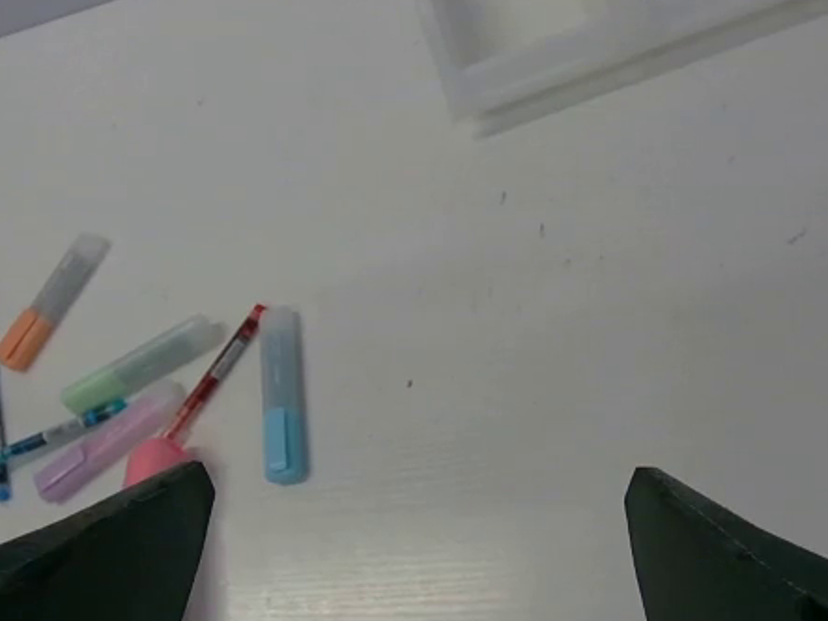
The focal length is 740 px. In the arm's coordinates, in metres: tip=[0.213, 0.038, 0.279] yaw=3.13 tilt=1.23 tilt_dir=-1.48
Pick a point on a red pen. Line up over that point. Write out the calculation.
Red pen: at (245, 333)
Where the gripper would land: (582, 588)
Error right in the image ~ -0.213 m
Error up in the image ~ 0.170 m
Image right, in the arm's axes = (cos(yaw), sin(yaw)) = (cos(3.13), sin(3.13)) = (-1.000, 0.012)
Image up, in the arm's axes = (-sin(yaw), cos(yaw)) = (-0.012, -1.000)
Move = error right * image right + error up * image up = -0.213 * (-1.000, 0.012) + 0.170 * (-0.012, -1.000) = (0.211, -0.173) m
New position = tip + move = (0.213, 0.038) + (0.211, -0.173) = (0.424, -0.135) m
Length of the move = sqrt(0.211**2 + (-0.173)**2) = 0.273 m
Lined up before the move (within 0.02 m)? 0.273 >= 0.02, so no
